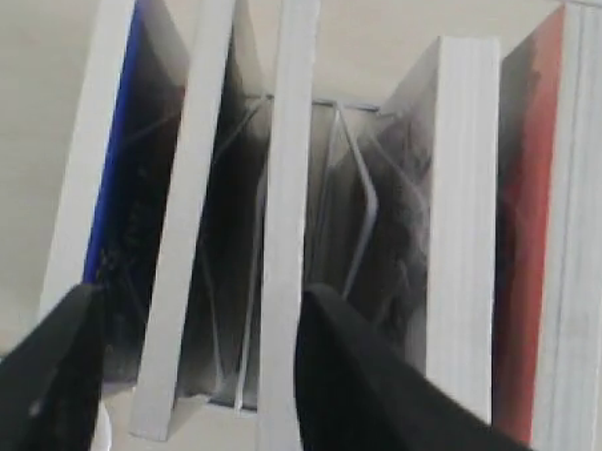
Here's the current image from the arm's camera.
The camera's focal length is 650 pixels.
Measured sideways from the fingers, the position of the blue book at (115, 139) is 0.028 meters to the left.
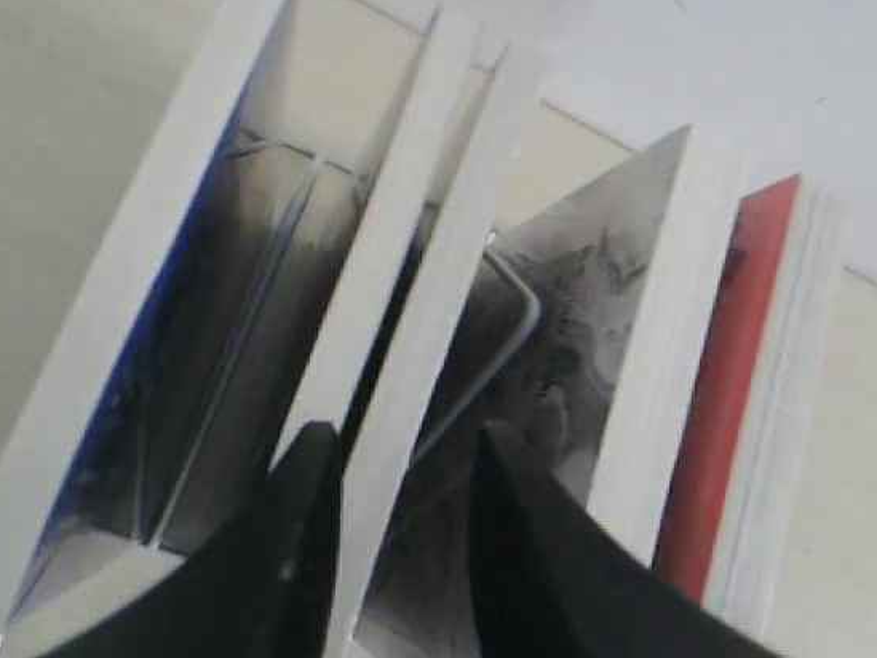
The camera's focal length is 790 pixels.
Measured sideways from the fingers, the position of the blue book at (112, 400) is 0.059 meters to the left.
